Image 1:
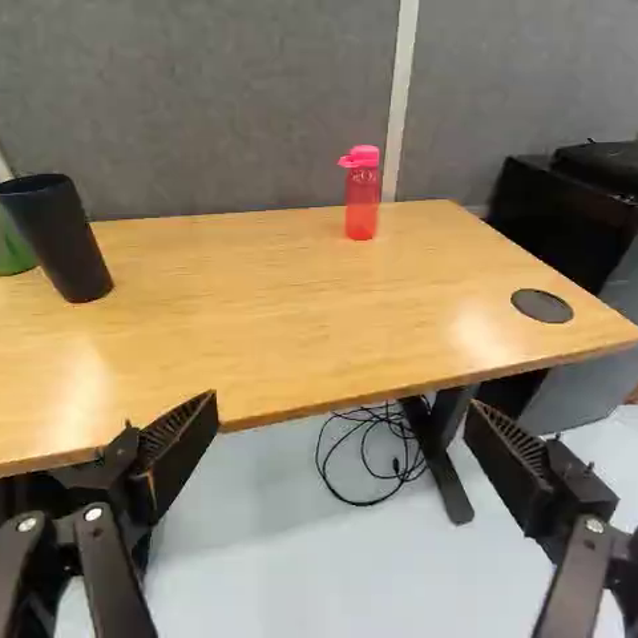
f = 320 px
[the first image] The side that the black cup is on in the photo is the left.
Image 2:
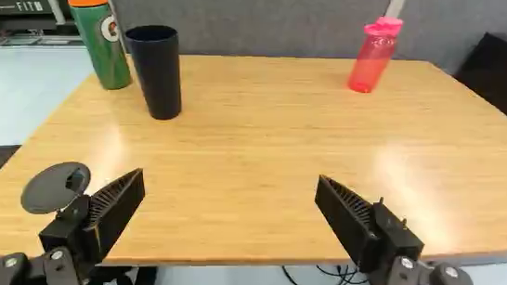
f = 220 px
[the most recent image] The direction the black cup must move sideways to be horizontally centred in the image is right.
